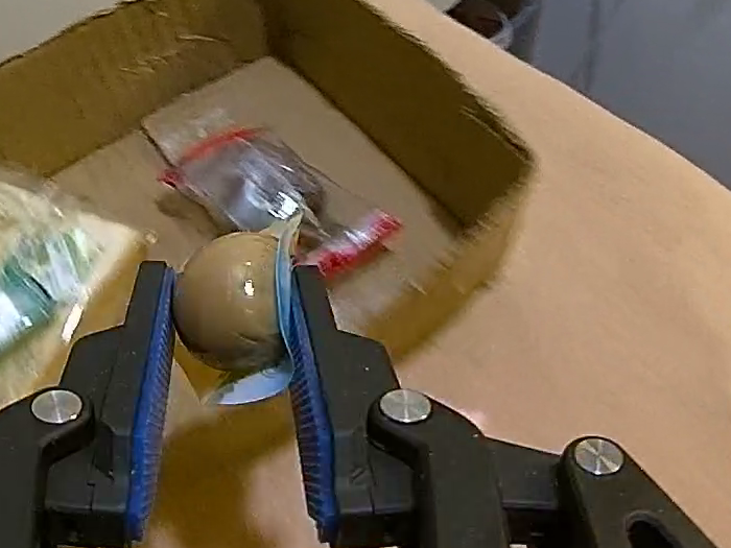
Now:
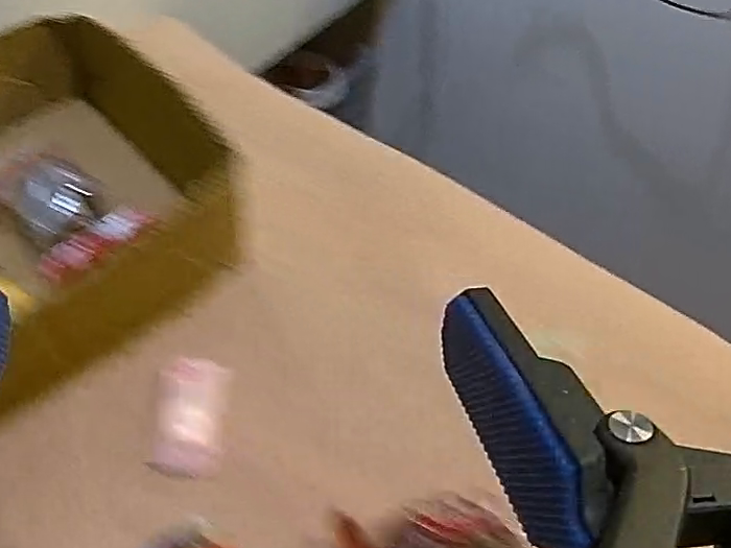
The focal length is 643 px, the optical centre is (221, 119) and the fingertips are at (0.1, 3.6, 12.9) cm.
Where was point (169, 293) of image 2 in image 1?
[423, 322]
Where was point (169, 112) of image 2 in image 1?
[433, 90]
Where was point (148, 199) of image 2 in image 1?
[378, 191]
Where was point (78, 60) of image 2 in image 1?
[273, 9]
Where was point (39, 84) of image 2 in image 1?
[225, 40]
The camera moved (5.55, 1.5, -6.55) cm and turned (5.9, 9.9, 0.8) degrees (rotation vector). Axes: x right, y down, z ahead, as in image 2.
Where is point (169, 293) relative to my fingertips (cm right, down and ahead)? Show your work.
In image 1: (423, 322)
Lens distortion: too large to triangulate
Depth by eye ~ 26.5 cm
Right of the camera ~ -2.2 cm
Down from the camera ~ 7.4 cm
From the fingertips = (right, down, depth) - fingertips = (-2.2, 7.4, 26.5) - (0.1, 3.6, 12.9) = (-2.3, 3.8, 13.6) cm
Between the fingers? no
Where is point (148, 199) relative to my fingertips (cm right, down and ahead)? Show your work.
In image 1: (378, 191)
Lens distortion: small
Without the rotation = (378, 191) rotated by (-5.9, -9.9, -0.8) degrees = (267, 255)
Parallax in x = 267 - 148 = 119 px
Pixels from centre = 267 - 221 = 46 px
Depth = (focal length * move right - pixels from centre * move ahead) / parallax = (643 * 5.55 - 46 * (-6.55)) / 119 = (3568.65 - (-301.3)) / 119 = 3869.95 / 119 = 32.5 cm
Right of the camera = (x - centre x) * depth / focal length = (148 - 221) * 32.5 / 643 = -3.7 cm
Down from the camera = (y - centre y) * depth / focal length = (199 - 119) * 32.5 / 643 = 4.0 cm
From the fingertips = (right, down, depth) - fingertips = (-3.7, 4.0, 32.5) - (0.1, 3.6, 12.9) = (-3.8, 0.4, 19.6) cm
Between the fingers? no
